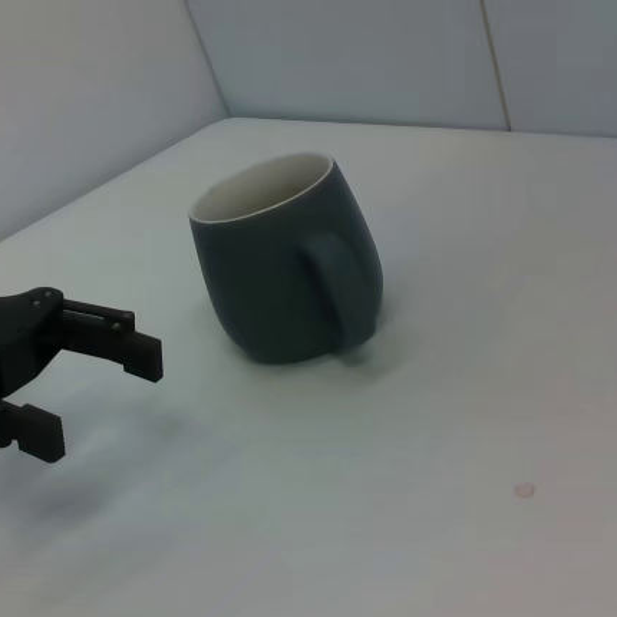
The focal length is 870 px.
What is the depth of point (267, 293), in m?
0.444
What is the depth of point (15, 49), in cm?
82.3
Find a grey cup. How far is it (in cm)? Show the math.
Position in the image: (290, 261)
Opposite edges: (209, 289), (369, 235)
Apparent size = √((369 - 209)² + (289 - 235)²) = 169 px
Physical size ≈ 8.9 cm
Distance from the camera = focal length × physical size / apparent size = 870 × 8.9 / 169 = 45.8 cm
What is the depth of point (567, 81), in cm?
55.2
